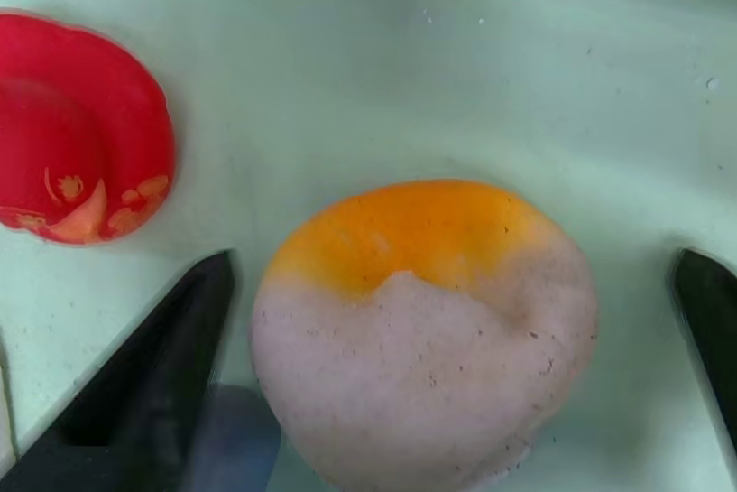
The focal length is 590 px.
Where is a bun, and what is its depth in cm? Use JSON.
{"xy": [424, 345], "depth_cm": 9.6}
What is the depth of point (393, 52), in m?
0.141
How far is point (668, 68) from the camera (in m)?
0.135
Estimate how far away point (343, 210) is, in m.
0.113
